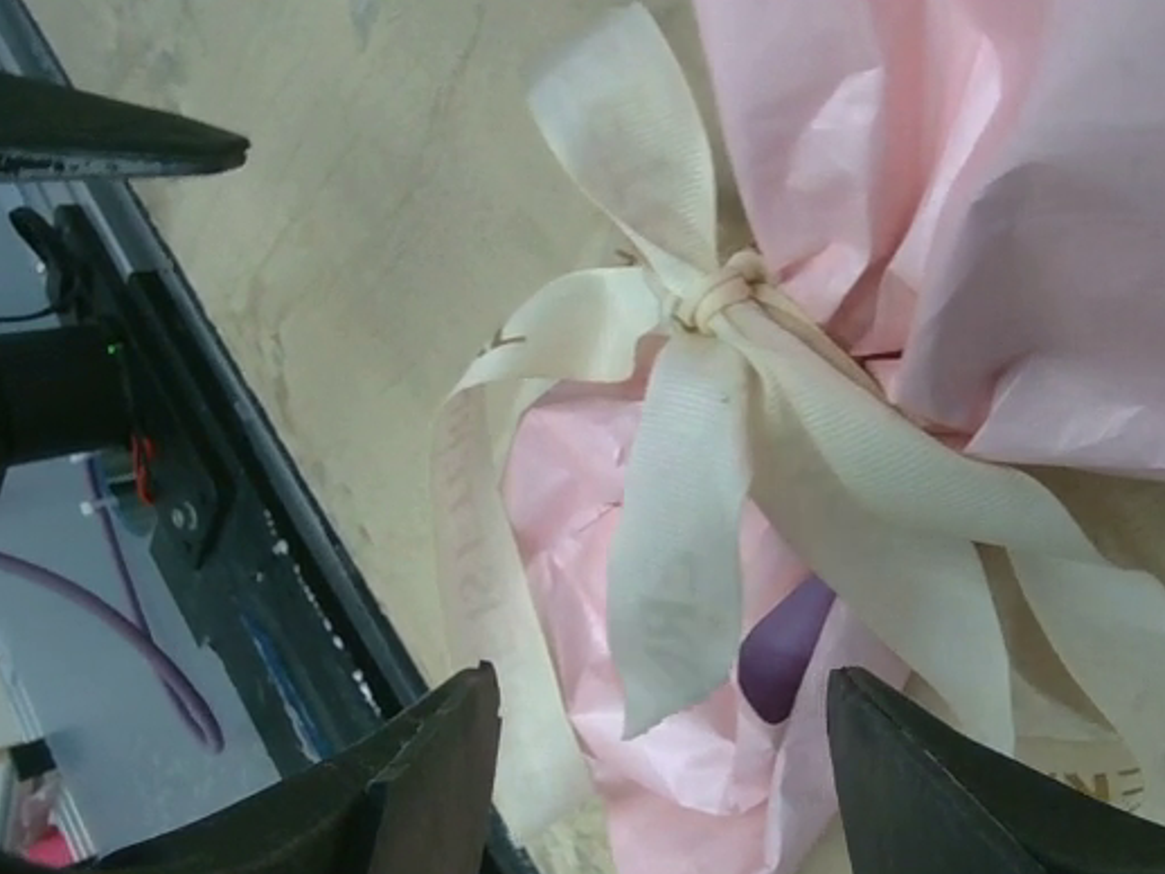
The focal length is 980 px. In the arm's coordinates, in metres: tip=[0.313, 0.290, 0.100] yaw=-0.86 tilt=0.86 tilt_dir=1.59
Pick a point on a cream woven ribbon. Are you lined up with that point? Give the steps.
Cream woven ribbon: at (776, 429)
Going straight down, the gripper lands at: (680, 678)
Offset right in the picture: about 0.008 m
Offset up in the picture: about 0.038 m
Picture right, in the arm's axes = (cos(yaw), sin(yaw)) = (cos(-0.86), sin(-0.86)) = (0.652, -0.758)
Picture up, in the arm's axes = (-sin(yaw), cos(yaw)) = (0.758, 0.652)
Move = offset right * picture right + offset up * picture up = 0.008 * (0.652, -0.758) + 0.038 * (0.758, 0.652) = (0.034, 0.019) m
New position = tip + move = (0.313, 0.290) + (0.034, 0.019) = (0.347, 0.309) m
Distance to move = sqrt(0.034^2 + 0.019^2) = 0.039 m
Lined up (within 0.02 m)? 0.039 >= 0.02, so no
